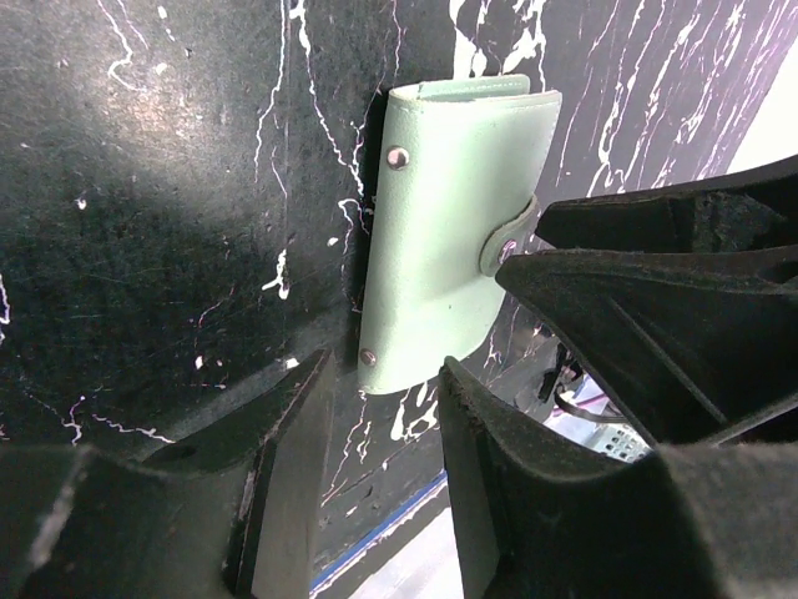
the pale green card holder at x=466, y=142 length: 4.3 in
